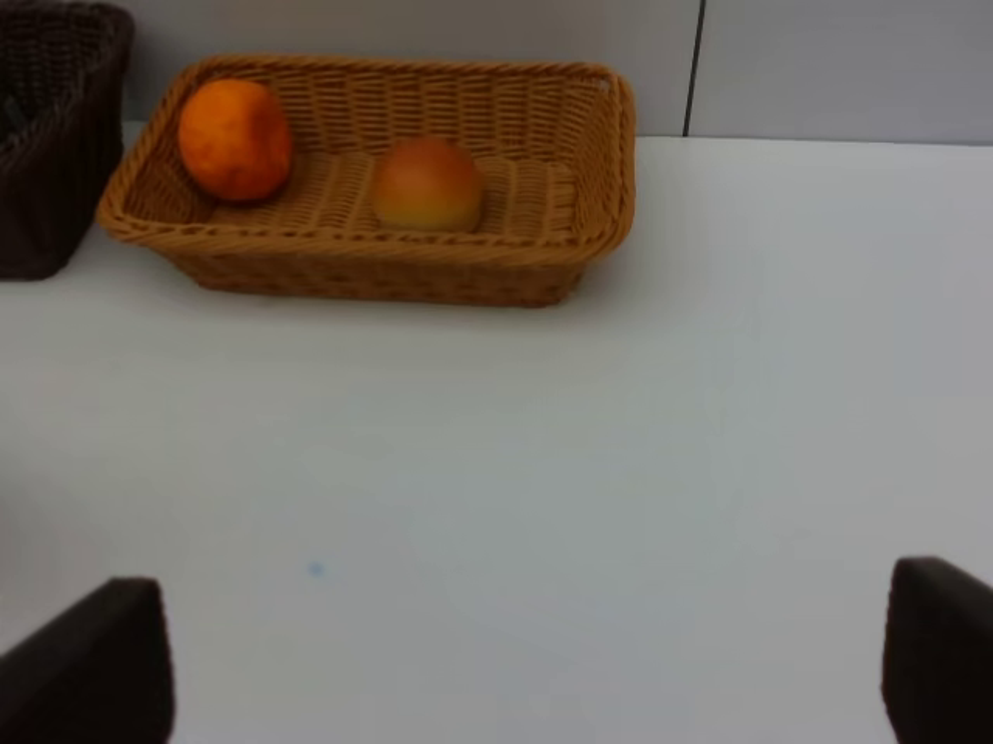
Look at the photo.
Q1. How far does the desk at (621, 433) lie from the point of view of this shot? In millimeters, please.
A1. 478 mm.

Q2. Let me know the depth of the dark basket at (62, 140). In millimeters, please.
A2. 530 mm.

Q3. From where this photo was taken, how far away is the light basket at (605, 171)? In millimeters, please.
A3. 548 mm.

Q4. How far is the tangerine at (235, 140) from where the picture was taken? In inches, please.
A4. 22.2 in.

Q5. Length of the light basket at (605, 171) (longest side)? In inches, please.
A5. 11.6 in.

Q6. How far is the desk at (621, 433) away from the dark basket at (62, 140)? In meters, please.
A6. 0.351 m.

